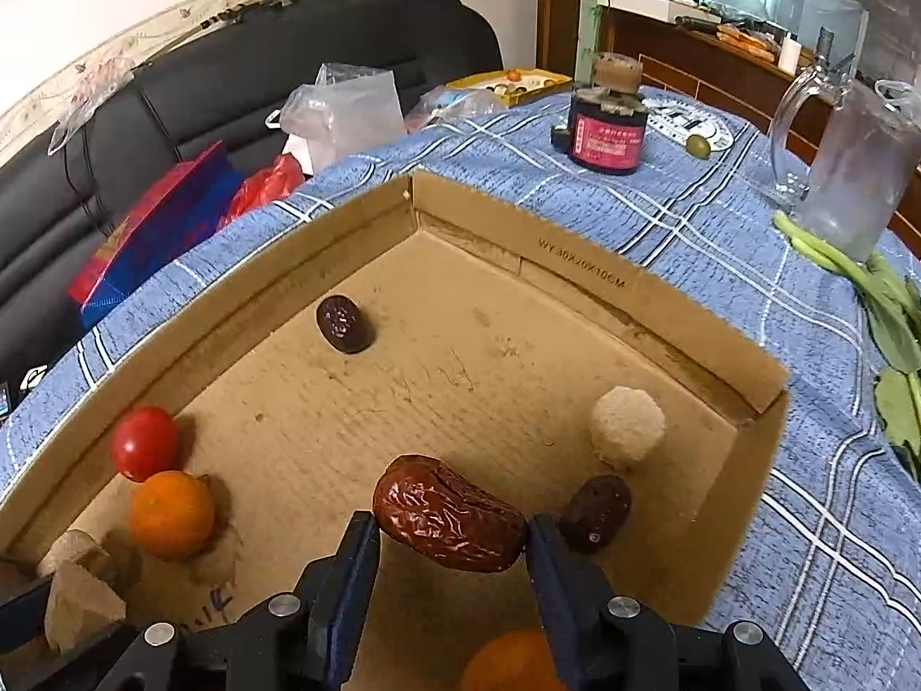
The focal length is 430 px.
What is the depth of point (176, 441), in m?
0.152
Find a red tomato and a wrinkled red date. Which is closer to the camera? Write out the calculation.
Red tomato: pixel (145, 437), depth ≈ 13.8 cm
Wrinkled red date: pixel (426, 504), depth ≈ 11.2 cm
Depths: 11.2 < 13.8
Closer to the camera: wrinkled red date
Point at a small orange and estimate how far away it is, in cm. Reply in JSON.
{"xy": [173, 504], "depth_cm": 12.2}
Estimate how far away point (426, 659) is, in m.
0.118
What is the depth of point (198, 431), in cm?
16.5
